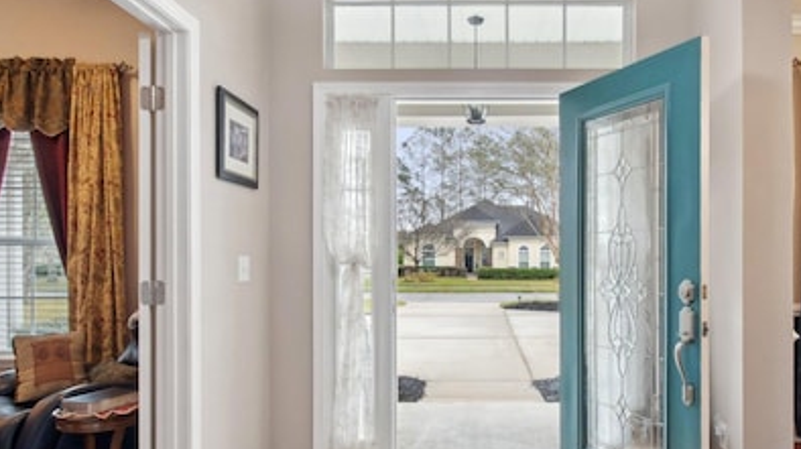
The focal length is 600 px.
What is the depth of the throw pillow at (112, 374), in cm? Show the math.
Edge pixels: (88, 371), (138, 373)
Real size ~ 25.8 cm
Size in pixels = sqrt((138 - 88)**2 + (373 - 371)**2) = 50 px
Depth = focal length * real size / size in pixels = 600 * 25.8 / 50 = 309.6 cm
